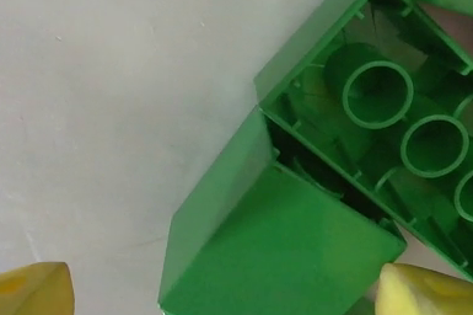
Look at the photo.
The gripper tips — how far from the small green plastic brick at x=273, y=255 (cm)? That's about 1.3 centimeters.
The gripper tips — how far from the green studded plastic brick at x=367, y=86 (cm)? That's about 4.8 centimeters.
